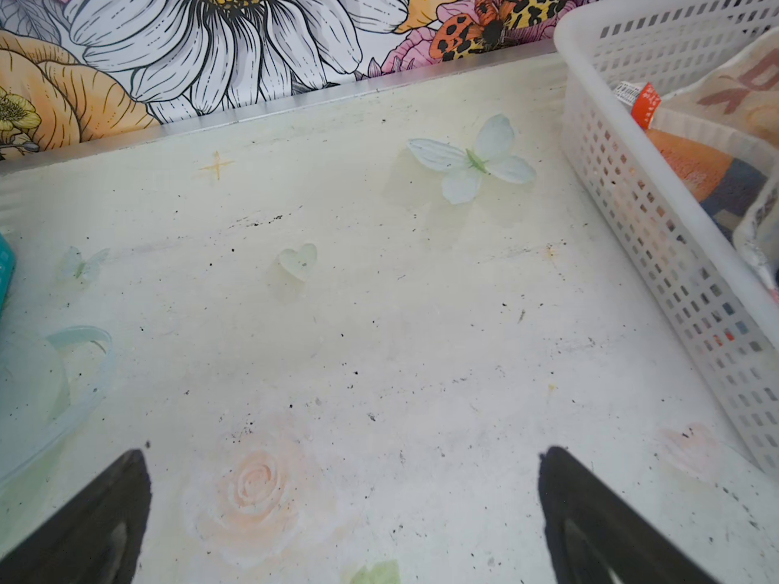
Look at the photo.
Suppose the image were accidentally flipped top-to-bottom. On which side of centre would the orange tag at column 645, row 104 then be, left or right?
=> right
If the camera turned toward the white basket at column 657, row 35 and badly overshot, from which edge of the view would the white basket at column 657, row 35 leave, right or left?
=> left
